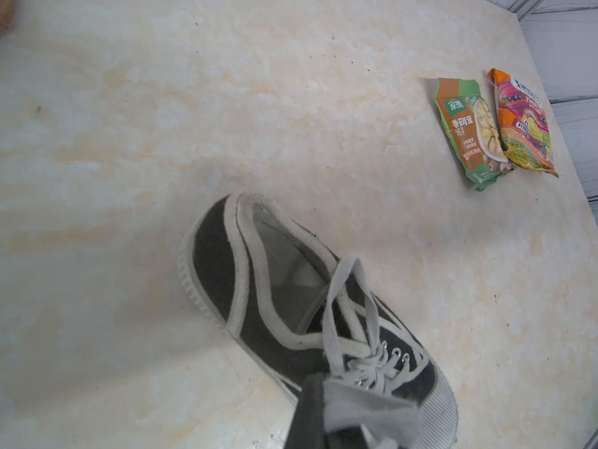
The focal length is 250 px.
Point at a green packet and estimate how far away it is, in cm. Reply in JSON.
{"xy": [467, 118], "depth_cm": 34.1}
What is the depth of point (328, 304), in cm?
11.1
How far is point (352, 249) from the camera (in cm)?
23.2
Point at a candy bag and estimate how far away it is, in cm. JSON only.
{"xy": [522, 118], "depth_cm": 38.1}
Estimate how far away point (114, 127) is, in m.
0.172
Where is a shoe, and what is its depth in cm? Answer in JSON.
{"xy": [231, 261], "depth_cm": 12.1}
